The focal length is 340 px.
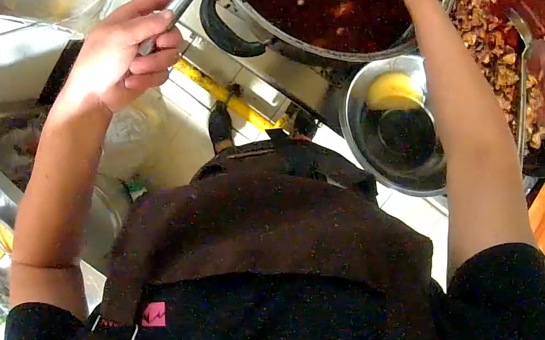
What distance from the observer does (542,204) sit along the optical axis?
64.3 cm

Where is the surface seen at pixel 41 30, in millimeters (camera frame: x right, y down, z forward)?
(-786, -450, 864)

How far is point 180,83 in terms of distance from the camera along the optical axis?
129.1cm

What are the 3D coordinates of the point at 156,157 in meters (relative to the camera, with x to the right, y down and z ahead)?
(-0.395, -0.037, 1.103)

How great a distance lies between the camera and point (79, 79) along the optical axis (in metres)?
0.235

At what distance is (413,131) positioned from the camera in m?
0.599

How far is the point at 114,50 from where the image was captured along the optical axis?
0.771 feet

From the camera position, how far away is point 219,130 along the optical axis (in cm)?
131.0

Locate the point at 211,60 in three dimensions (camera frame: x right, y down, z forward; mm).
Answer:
(-244, -436, 1277)

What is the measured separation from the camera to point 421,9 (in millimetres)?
338

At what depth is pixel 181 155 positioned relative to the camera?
3.936ft

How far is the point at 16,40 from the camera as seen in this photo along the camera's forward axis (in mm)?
759
